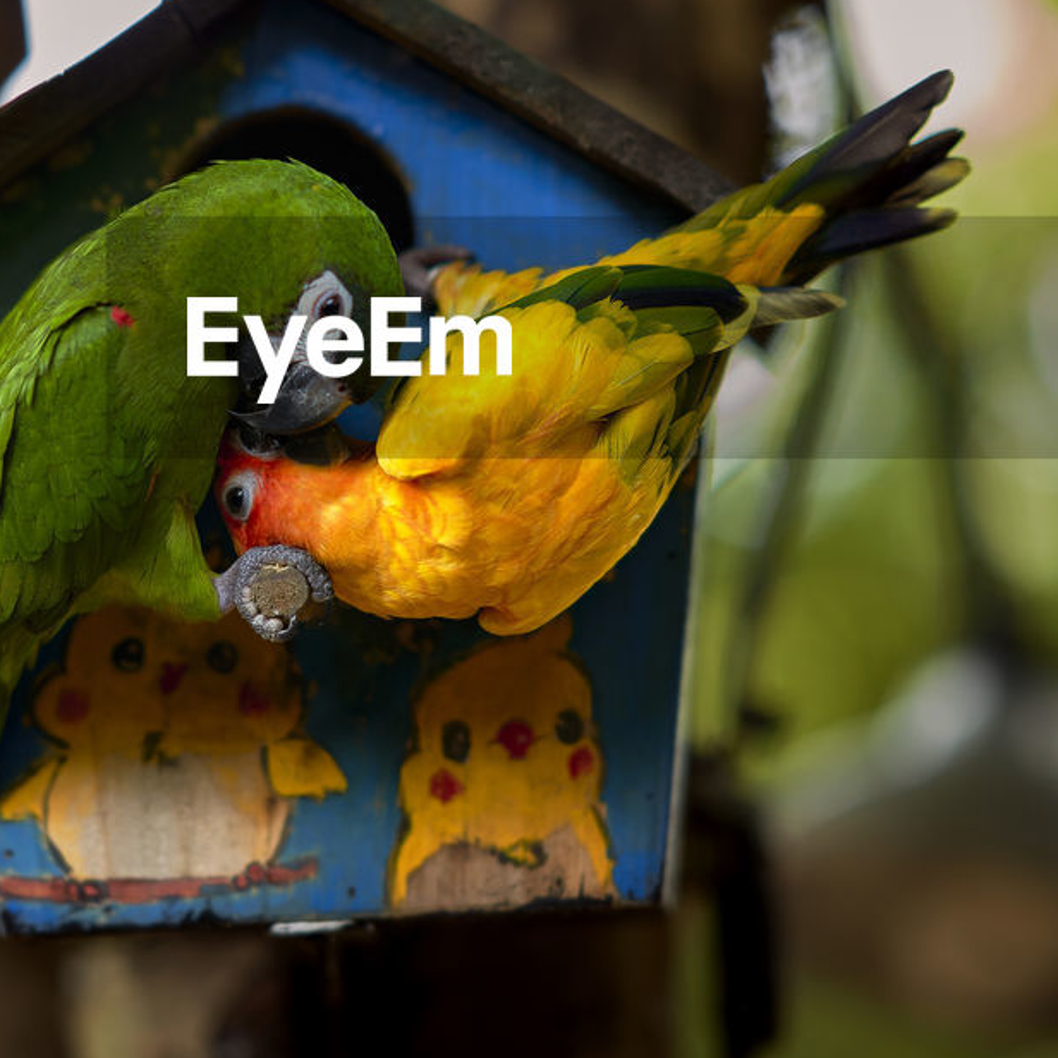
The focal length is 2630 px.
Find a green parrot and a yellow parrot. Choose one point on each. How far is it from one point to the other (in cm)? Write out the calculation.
Green parrot: pixel (86, 485), depth ≈ 73.0 cm
Yellow parrot: pixel (579, 394), depth ≈ 68.8 cm
Offset in the image plane ≈ 13.5 cm
Depth offset = 73.0 − 68.8 = 4.2 cm
Distance = √(offset in the image plane² + depth offset²) = √(13.5² + 4.2²) = 14.1 cm
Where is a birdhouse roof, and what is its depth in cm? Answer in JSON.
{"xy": [177, 45], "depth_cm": 82.4}
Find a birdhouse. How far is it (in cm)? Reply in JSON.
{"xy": [351, 689], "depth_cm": 81.4}
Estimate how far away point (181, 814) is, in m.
0.81
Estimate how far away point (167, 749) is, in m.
0.81
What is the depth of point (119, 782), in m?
0.81
